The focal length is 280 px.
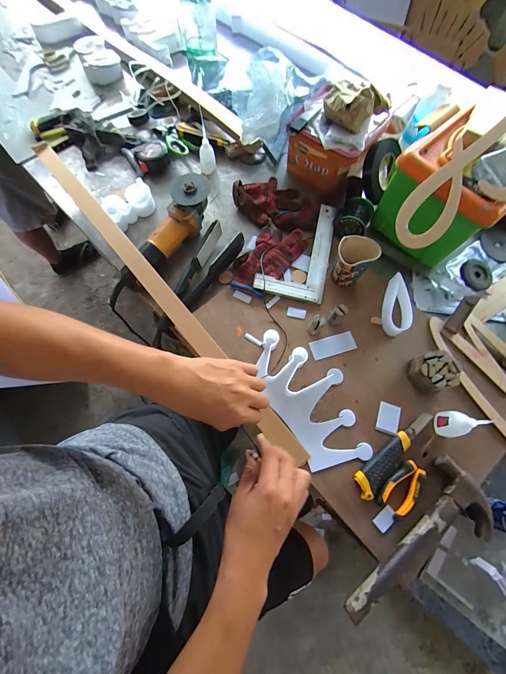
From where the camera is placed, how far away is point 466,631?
575mm

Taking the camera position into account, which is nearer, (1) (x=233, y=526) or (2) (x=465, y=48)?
(1) (x=233, y=526)

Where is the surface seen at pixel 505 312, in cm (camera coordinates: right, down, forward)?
(55.9, -5.4, 62.4)

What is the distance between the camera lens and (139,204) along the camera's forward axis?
0.662 meters

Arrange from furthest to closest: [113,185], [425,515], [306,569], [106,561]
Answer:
[113,185] → [306,569] → [425,515] → [106,561]

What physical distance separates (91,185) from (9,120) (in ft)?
1.061

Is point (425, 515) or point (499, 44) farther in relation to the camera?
point (499, 44)

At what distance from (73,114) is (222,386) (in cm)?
85.8

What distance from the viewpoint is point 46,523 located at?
0.798 feet

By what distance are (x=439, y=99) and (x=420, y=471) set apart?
29.15 inches

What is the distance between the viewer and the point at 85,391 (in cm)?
125.2

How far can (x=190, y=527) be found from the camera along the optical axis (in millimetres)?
398

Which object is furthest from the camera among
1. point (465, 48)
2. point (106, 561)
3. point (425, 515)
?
point (465, 48)

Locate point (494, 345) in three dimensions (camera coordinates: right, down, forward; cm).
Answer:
(51.2, 1.8, 59.5)

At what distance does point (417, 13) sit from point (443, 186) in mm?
1587

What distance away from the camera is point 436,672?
0.968m

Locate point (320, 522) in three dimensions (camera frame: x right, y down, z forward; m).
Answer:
(0.270, 0.738, 1.118)

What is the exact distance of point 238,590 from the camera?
0.300 m

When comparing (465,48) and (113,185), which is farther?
(465,48)

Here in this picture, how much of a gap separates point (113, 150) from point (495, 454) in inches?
43.28

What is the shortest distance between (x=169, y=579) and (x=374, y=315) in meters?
0.572

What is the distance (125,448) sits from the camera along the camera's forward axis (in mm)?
439

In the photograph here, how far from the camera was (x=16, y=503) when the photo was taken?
0.739ft
